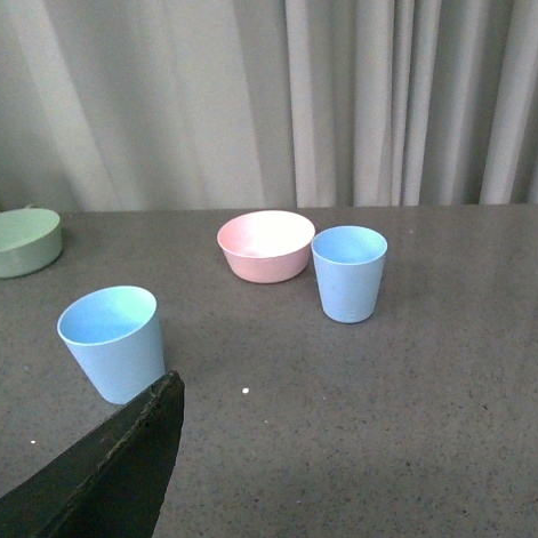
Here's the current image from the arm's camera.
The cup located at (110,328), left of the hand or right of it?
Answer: Left.
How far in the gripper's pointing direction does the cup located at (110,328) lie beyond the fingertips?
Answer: 25.1 cm.
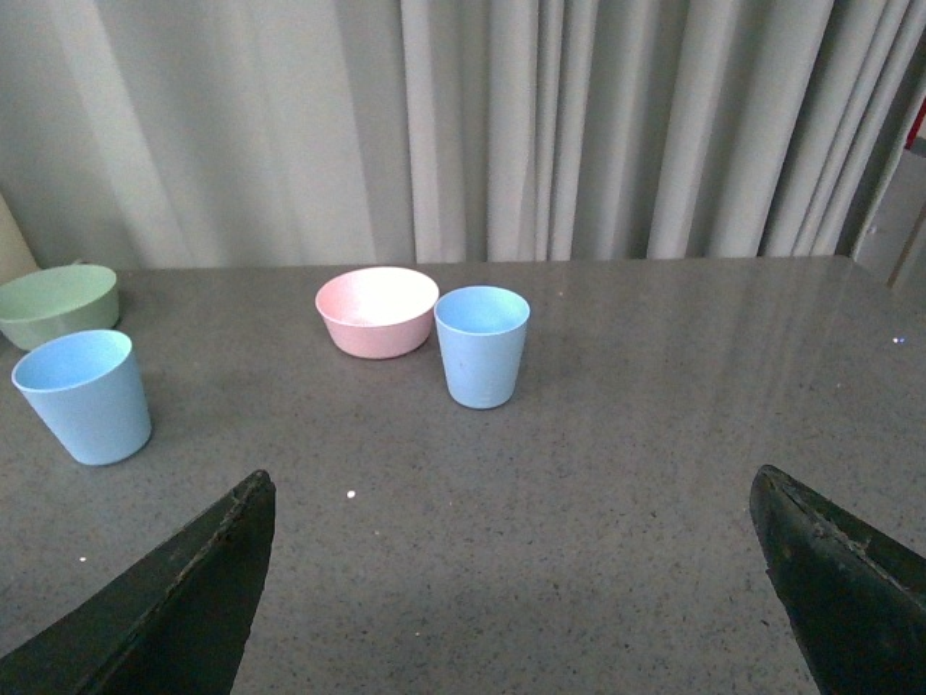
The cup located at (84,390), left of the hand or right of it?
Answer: Left.
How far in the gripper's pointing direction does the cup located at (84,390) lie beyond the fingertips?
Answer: 24.7 cm.
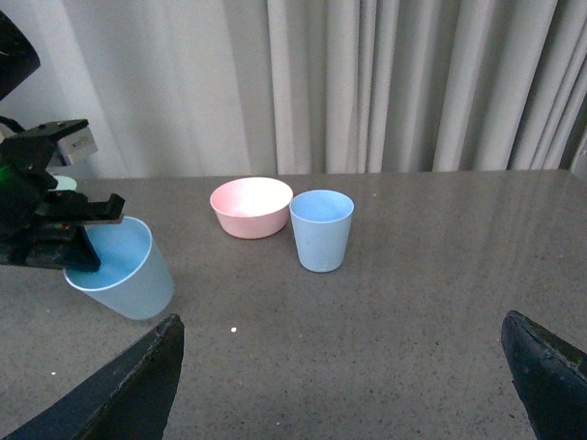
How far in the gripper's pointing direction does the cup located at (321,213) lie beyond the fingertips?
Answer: 37.3 cm.
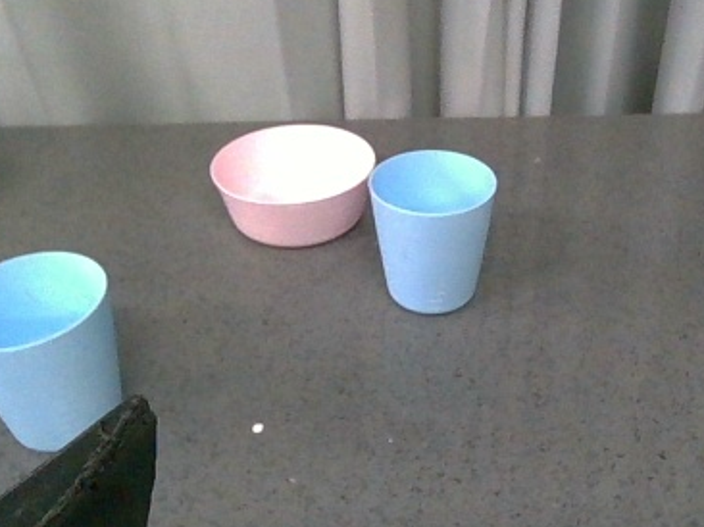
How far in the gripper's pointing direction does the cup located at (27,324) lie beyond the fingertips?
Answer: 25.1 cm.
